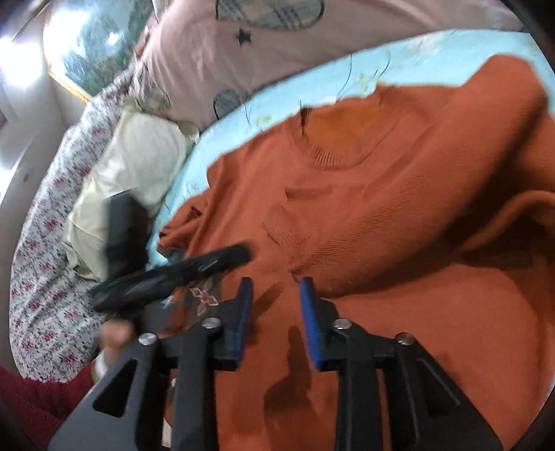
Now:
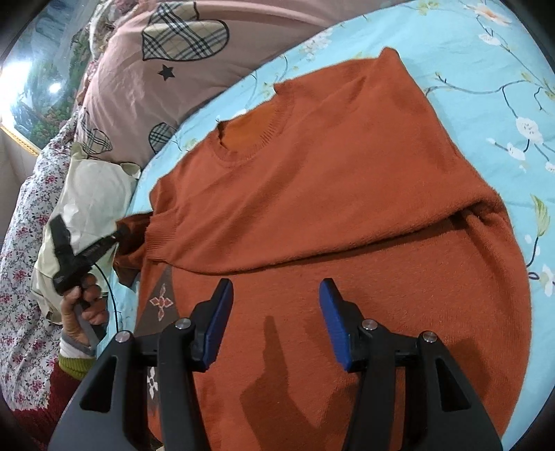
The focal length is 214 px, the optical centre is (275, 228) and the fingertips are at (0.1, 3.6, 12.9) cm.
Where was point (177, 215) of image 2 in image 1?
[238, 203]
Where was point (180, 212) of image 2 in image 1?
[242, 201]
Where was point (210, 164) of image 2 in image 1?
[287, 155]
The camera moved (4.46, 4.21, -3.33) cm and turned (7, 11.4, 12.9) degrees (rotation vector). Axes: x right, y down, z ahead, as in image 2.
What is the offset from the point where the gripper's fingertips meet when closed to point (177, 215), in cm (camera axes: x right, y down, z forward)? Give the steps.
In image 1: (238, 203)
Lens distortion: small
Without the rotation = (238, 203) rotated by (-7, -11.4, -12.9) degrees = (191, 243)
Disparity in y = 243 − 215 = 28 px
Pixels from centre = 243 − 228 = 15 px
Depth = (focal length × move down − pixels from centre × move ahead) ÷ disparity = (214 × 4.21 − 15 × (-3.33)) ÷ 28 = (900.94 − (-49.95)) ÷ 28 = 950.89 ÷ 28 = 34.0 cm
Right of the camera ≈ -16.9 cm
Down from the camera ≈ -2.2 cm
Offset = (right, down, depth) − fingertips = (-16.9, -2.2, 34.0) − (0.1, 3.6, 12.9) = (-17.0, -5.8, 21.1) cm
If I closed now, would that point be between the fingertips? no
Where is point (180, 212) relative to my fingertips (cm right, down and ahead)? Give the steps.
In image 1: (242, 201)
Lens distortion: small
Without the rotation = (242, 201) rotated by (-7, -11.4, -12.9) degrees = (194, 240)
Disparity in y = 240 − 212 = 28 px
Pixels from centre = 240 − 228 = 12 px
Depth = (focal length × move down − pixels from centre × move ahead) ÷ disparity = (214 × 4.21 − 12 × (-3.33)) ÷ 28 = (900.94 − (-39.96)) ÷ 28 = 940.9 ÷ 28 = 33.6 cm
Right of the camera ≈ -16.1 cm
Down from the camera ≈ -2.6 cm
Offset = (right, down, depth) − fingertips = (-16.1, -2.6, 33.6) − (0.1, 3.6, 12.9) = (-16.2, -6.2, 20.7) cm
If I closed now, would that point be between the fingertips? no
